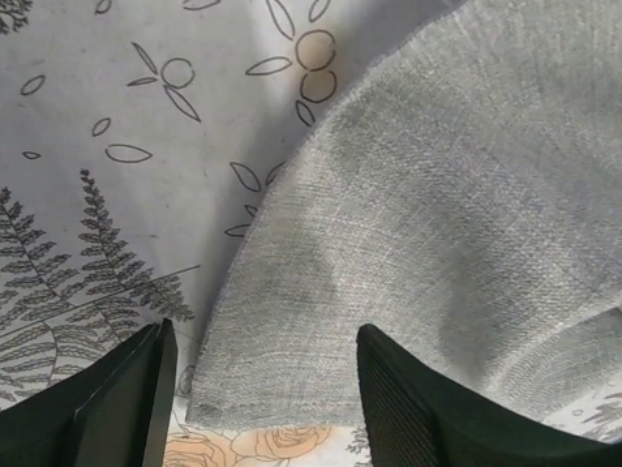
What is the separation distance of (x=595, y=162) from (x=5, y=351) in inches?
6.52

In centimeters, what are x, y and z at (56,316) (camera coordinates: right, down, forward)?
(-6.3, 2.1, 13.4)

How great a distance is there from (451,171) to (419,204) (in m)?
0.01

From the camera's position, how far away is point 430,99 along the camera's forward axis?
139mm

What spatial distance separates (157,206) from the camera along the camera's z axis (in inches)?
5.16

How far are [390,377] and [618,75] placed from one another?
0.10 meters

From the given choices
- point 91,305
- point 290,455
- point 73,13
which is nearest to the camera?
point 73,13

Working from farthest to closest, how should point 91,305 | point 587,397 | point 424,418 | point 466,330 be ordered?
1. point 587,397
2. point 466,330
3. point 91,305
4. point 424,418

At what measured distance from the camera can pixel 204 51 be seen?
0.393 feet

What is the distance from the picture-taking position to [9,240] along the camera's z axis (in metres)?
0.12

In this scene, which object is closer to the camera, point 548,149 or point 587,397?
point 548,149

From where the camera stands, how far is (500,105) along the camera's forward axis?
0.478 ft

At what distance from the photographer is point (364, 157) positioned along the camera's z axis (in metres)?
0.14

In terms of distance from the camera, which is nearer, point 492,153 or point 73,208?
point 73,208

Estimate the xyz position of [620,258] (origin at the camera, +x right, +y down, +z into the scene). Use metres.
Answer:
(0.073, 0.006, 0.137)

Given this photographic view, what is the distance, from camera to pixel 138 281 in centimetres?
13.8

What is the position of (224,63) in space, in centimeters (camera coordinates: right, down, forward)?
(-1.9, -3.7, 12.2)

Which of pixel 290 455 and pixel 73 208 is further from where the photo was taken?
pixel 290 455

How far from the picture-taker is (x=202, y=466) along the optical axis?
0.17 meters

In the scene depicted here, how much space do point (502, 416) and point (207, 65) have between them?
8.9 cm

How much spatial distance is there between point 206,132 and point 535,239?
0.08m

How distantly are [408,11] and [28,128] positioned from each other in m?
0.09

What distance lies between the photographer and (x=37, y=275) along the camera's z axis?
128mm
